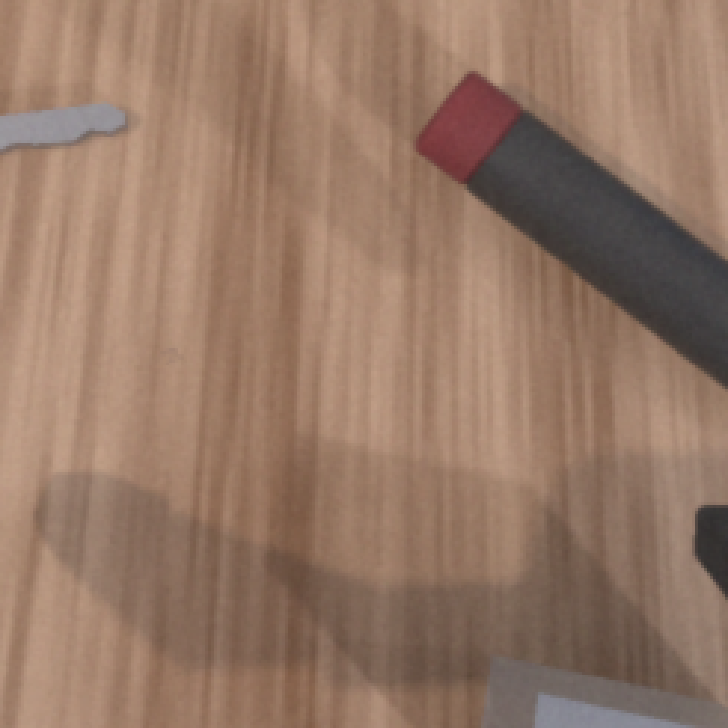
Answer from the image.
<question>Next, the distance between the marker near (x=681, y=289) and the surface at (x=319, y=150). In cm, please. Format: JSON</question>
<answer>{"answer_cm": 7}</answer>
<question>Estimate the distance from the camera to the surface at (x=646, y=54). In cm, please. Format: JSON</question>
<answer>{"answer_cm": 17}</answer>
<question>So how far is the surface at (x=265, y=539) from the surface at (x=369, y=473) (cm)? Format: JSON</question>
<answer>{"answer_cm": 2}</answer>
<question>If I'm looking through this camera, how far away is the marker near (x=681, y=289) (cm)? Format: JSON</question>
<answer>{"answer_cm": 15}</answer>
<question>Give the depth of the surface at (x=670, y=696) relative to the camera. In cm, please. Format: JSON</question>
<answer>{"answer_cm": 16}</answer>
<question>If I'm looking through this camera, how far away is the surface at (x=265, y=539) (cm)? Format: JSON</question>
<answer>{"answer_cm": 16}</answer>
